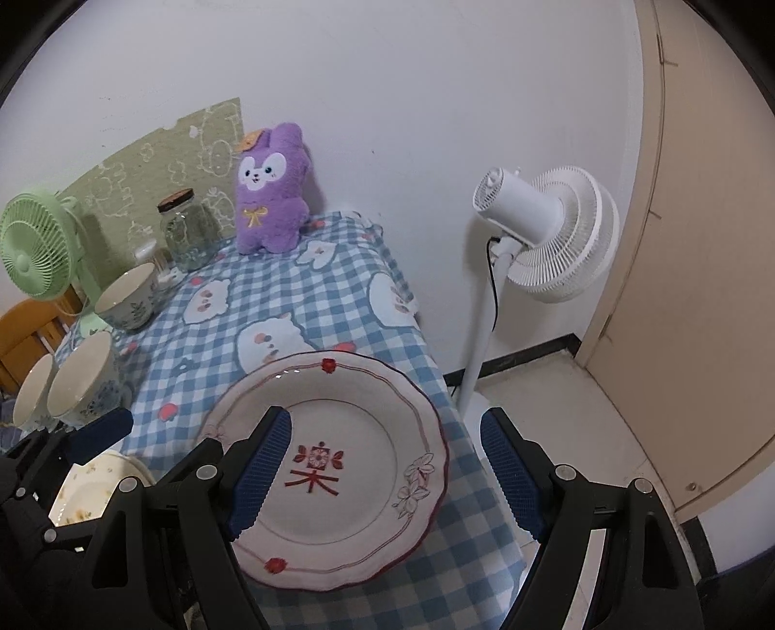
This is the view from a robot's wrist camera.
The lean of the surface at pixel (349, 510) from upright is 89°.
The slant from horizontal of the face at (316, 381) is 44°.
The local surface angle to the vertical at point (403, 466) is 45°.
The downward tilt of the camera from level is 40°.
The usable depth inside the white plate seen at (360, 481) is 27 millimetres.
